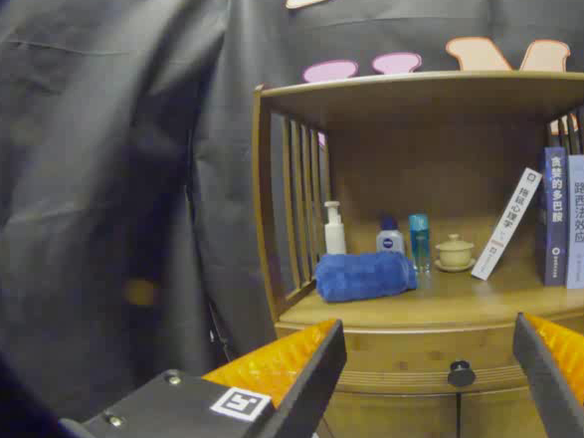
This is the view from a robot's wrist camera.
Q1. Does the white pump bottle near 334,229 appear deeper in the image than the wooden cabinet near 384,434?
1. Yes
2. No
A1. 1

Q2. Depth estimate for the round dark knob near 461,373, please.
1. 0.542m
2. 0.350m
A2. 2

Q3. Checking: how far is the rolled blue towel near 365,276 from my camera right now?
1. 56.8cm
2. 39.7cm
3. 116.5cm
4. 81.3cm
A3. 1

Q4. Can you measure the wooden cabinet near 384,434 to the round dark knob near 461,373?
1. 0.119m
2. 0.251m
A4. 2

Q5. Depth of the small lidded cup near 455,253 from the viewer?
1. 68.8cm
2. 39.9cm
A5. 1

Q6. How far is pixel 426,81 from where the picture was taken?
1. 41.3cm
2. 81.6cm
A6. 1

